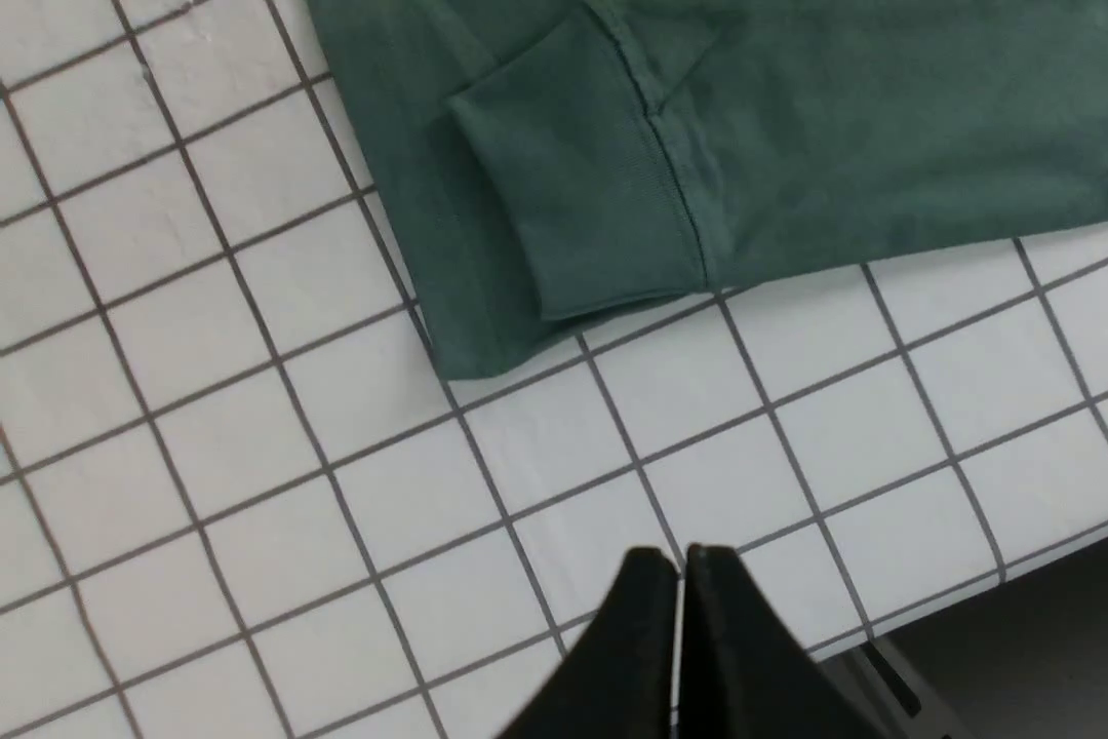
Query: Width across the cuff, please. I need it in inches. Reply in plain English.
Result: roughly 2.2in
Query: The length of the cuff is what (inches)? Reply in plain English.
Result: About 3.5in.
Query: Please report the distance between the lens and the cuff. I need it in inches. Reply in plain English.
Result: It's 12.0in away.
